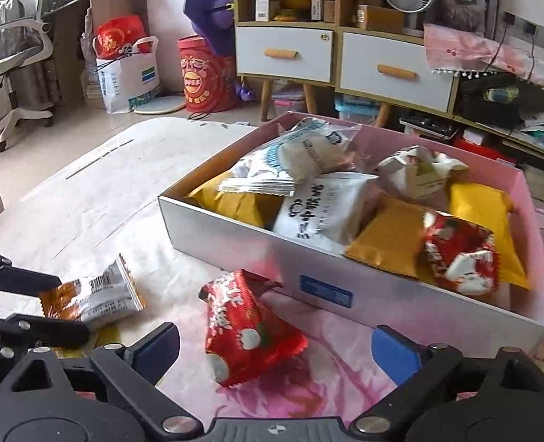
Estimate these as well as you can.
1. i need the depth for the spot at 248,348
15.4 centimetres, roughly.
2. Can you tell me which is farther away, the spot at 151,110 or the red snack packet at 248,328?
The more distant is the spot at 151,110.
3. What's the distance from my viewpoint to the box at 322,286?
Maybe 17.9 centimetres.
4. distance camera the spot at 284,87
It's 123.2 centimetres away.
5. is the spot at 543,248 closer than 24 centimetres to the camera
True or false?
true
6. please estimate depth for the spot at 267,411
Roughly 14.3 centimetres from the viewpoint.
